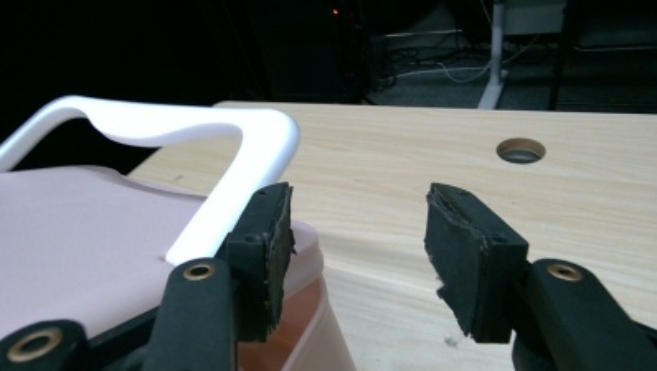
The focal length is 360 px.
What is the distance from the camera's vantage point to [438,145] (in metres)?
0.446

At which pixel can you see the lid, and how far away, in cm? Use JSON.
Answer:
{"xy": [70, 244], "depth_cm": 17.2}

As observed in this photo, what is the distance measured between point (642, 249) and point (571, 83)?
5.122 feet

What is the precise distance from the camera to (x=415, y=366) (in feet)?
0.850

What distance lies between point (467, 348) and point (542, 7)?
151.2 cm

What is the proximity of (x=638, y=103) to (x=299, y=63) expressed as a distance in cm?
133.9

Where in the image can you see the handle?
[263, 140]

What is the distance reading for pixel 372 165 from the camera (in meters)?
0.446

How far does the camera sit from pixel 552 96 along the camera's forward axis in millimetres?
1142

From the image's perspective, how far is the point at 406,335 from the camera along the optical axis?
27.7 cm

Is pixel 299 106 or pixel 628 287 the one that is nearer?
pixel 628 287

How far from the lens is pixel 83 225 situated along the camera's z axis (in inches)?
7.47

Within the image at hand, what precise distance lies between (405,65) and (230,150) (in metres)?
1.735

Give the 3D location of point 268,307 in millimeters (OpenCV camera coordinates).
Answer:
(-13, 26, 75)

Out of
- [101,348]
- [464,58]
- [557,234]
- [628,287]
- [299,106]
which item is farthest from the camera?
[464,58]

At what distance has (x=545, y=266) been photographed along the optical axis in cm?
6.7

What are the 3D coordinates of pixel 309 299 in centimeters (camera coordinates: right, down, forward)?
(-0.9, 5.6, 17.7)

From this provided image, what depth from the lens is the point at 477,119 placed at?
1.532 feet

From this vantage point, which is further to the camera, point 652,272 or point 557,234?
point 557,234
